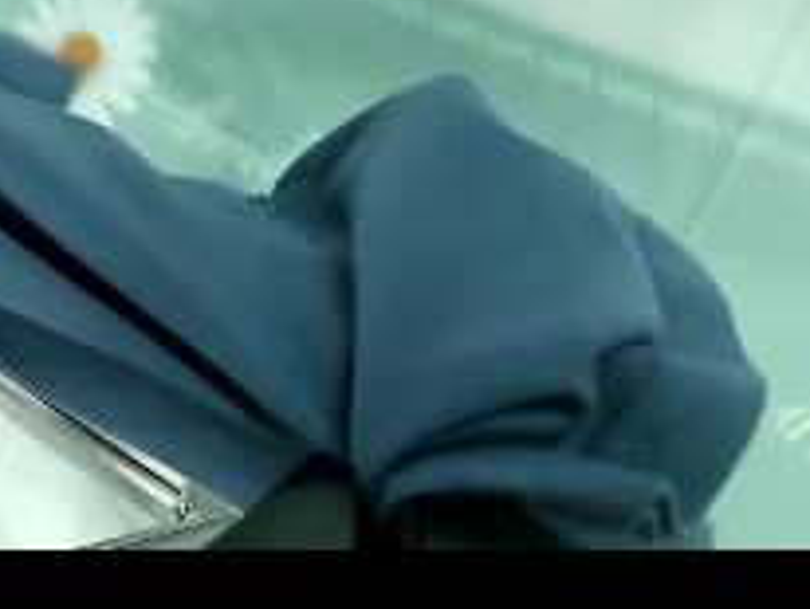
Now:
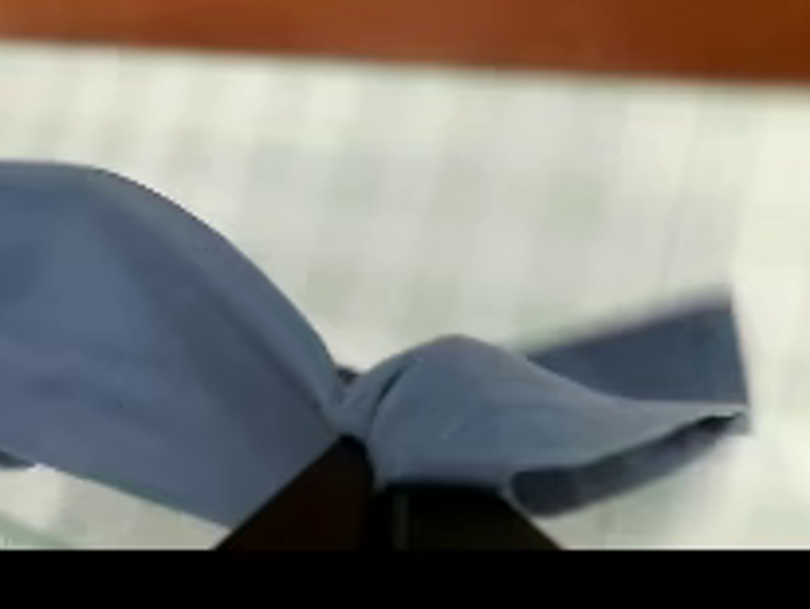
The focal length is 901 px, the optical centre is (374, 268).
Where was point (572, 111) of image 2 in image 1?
out of view
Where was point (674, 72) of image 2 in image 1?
out of view
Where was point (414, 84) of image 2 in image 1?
out of view
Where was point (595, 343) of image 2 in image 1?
out of view
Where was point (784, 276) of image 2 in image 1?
out of view
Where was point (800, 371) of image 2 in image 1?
out of view
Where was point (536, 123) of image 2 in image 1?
out of view
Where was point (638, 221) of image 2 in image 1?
out of view
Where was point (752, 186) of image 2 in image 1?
out of view
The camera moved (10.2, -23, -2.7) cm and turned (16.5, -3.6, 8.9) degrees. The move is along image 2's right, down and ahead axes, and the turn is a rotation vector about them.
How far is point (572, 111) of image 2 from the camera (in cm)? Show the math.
Same point in image 1: out of view, so can't triangulate
Estimated depth ≈ 56.7 cm
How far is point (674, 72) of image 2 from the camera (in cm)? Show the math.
Same point in image 1: out of view, so can't triangulate
Estimated depth ≈ 54.7 cm
